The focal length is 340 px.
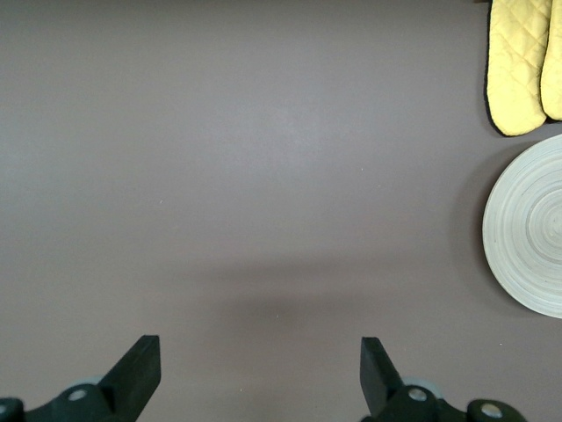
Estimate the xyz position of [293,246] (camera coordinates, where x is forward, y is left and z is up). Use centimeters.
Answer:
(57.1, -1.7, -5.3)

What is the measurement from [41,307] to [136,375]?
23.80 inches

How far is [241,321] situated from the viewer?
1.917 feet

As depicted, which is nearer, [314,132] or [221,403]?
[314,132]

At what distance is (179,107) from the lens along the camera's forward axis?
0.559 m

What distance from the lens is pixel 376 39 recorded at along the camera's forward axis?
544mm

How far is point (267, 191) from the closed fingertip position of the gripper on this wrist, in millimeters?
414

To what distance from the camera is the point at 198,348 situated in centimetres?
59.1

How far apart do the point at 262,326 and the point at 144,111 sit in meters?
0.413

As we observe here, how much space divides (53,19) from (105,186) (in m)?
0.283

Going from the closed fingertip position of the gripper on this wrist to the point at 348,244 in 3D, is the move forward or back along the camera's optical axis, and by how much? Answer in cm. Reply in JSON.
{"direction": "forward", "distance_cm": 40.5}

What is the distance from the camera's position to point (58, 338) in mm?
596

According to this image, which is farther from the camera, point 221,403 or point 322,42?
point 221,403

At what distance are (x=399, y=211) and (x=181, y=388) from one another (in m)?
0.488

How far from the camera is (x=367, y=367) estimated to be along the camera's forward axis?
0.449ft

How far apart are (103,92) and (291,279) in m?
0.442

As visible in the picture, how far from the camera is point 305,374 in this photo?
589 mm

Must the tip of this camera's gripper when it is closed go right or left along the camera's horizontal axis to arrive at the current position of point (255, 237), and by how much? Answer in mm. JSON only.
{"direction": "left", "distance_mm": 38}

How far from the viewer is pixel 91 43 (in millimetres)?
555

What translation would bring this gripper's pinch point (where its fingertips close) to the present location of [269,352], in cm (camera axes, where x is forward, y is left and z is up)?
(42.3, 1.5, -17.5)

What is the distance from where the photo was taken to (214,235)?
1.882 feet

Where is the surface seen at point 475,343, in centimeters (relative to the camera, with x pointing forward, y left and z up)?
(57.8, -32.9, -22.0)

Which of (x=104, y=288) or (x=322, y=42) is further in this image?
(x=104, y=288)

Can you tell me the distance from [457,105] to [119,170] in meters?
0.567

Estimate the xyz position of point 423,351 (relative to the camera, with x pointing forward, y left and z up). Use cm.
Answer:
(58.1, -24.1, -23.4)
